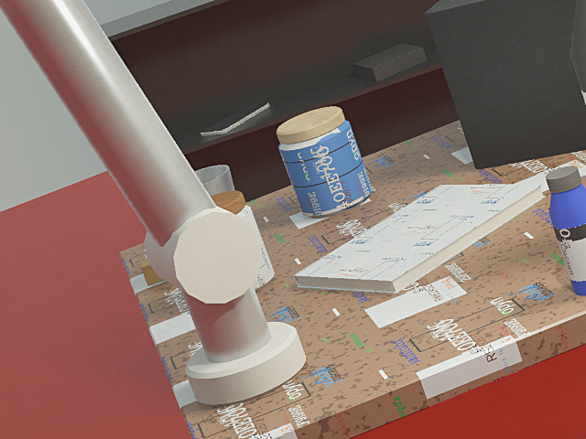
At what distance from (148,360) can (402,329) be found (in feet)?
8.784

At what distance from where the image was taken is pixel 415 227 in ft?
6.736

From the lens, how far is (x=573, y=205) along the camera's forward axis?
1715 mm

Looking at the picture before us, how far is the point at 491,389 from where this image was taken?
362.3cm

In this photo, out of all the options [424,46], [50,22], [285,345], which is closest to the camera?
[50,22]

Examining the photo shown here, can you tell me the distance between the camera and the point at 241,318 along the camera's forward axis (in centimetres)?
178.3

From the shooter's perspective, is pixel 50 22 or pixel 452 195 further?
pixel 452 195

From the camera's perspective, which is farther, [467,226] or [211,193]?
[211,193]

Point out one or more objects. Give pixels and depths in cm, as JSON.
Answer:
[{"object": "bottle", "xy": [569, 221], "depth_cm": 171.7}, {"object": "jar", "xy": [323, 163], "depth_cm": 222.4}]

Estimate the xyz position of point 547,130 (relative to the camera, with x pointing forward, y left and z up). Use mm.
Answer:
(2167, -284, 100)

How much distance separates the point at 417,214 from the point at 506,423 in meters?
1.430

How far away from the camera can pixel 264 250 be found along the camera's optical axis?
208.2 centimetres

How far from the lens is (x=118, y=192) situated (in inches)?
239.94

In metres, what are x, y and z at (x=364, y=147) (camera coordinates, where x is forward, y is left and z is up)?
(4.066, -0.151, 0.151)

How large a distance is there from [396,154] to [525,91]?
0.288 meters

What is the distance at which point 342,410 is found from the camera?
5.533ft

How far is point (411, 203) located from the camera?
2.139m

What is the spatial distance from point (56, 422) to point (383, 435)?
971mm
